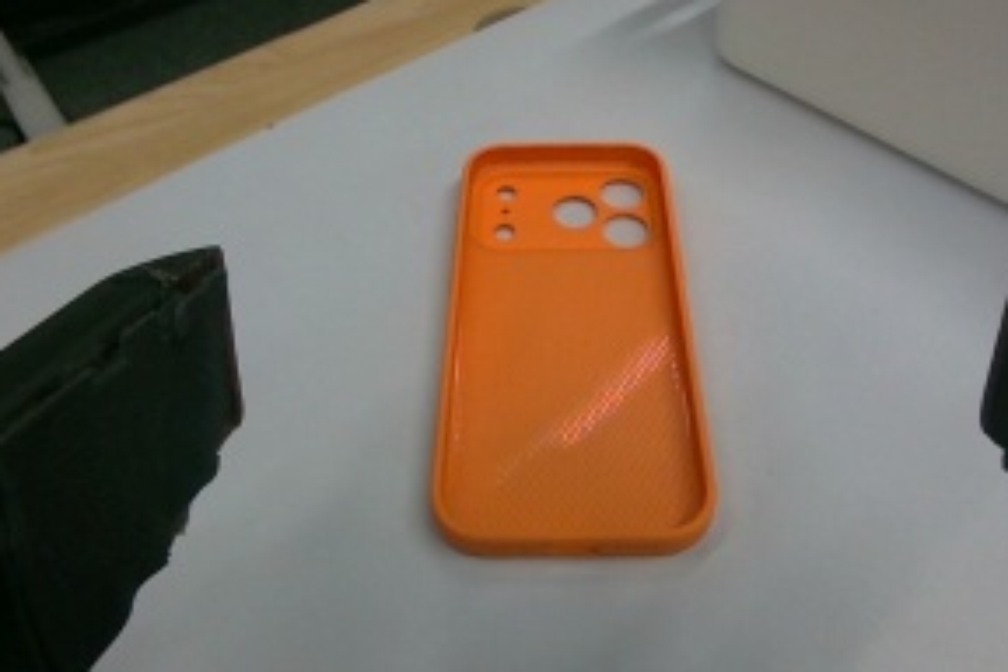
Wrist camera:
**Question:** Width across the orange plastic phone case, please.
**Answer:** 75 mm.

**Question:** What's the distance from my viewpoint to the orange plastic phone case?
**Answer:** 211 mm.

